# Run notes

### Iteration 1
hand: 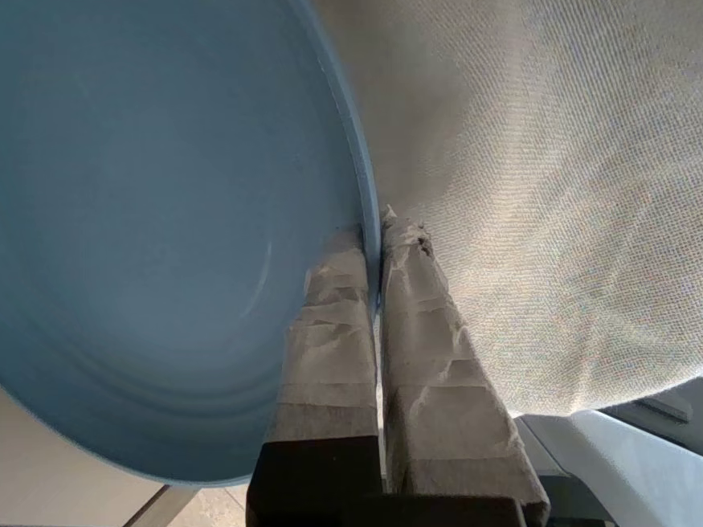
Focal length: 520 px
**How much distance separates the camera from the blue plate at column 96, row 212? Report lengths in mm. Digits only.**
194

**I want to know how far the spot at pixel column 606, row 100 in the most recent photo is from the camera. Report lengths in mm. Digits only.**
99

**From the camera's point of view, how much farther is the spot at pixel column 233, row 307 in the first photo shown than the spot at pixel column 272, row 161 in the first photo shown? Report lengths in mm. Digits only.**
36


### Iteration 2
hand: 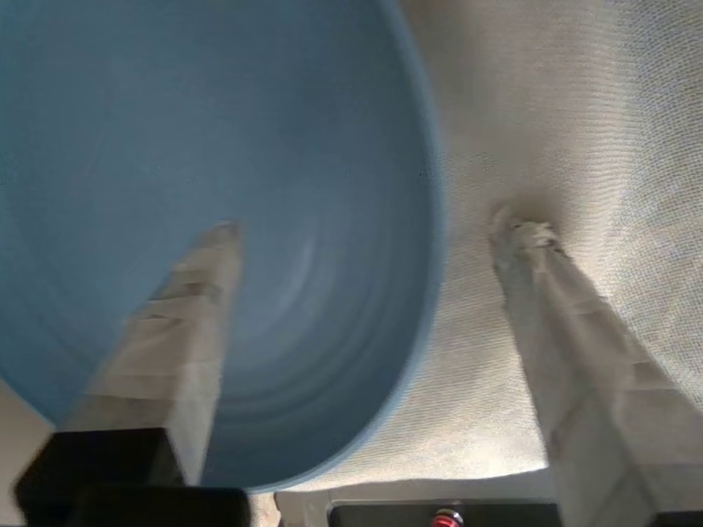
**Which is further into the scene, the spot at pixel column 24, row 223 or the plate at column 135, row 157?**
spot at pixel column 24, row 223

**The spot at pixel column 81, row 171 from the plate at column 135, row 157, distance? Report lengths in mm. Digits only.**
24

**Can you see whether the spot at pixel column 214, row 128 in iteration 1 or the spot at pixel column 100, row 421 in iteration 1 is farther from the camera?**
spot at pixel column 100, row 421 in iteration 1


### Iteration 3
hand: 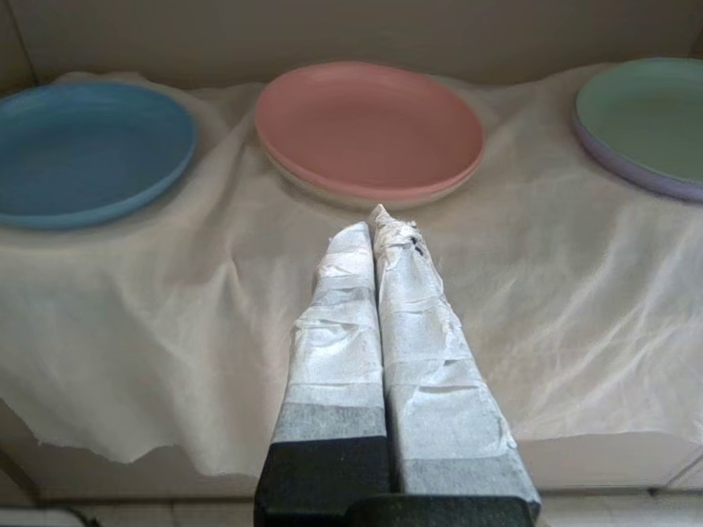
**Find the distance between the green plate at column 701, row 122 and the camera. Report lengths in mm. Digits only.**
490


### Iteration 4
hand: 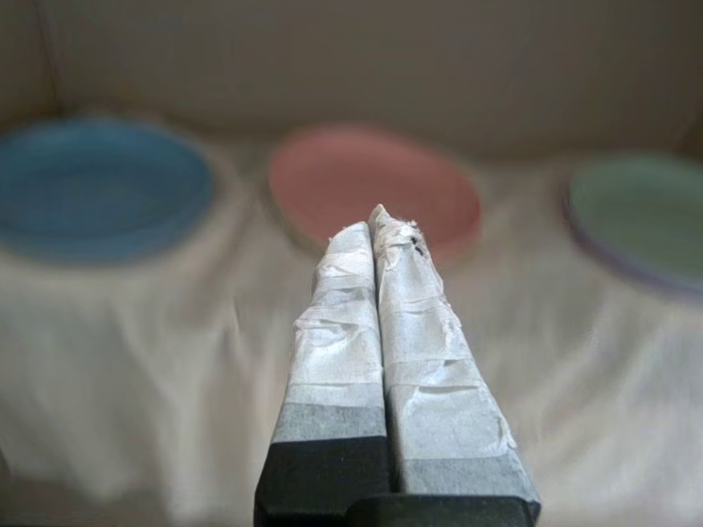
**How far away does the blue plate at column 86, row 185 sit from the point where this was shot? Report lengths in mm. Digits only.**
447

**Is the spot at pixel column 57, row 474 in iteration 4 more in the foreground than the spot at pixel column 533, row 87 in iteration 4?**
Yes.

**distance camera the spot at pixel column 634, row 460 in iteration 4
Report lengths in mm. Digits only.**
485

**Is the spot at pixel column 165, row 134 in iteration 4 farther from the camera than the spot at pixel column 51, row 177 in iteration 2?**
Yes.

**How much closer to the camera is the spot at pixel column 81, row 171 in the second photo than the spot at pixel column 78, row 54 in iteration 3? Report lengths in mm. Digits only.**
410

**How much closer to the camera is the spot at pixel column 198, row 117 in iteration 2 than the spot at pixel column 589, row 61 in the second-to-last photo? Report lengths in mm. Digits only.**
475

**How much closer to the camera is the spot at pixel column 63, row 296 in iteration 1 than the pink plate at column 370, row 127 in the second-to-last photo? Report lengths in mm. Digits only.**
259

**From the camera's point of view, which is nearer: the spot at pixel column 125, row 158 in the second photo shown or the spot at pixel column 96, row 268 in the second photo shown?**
spot at pixel column 125, row 158 in the second photo shown

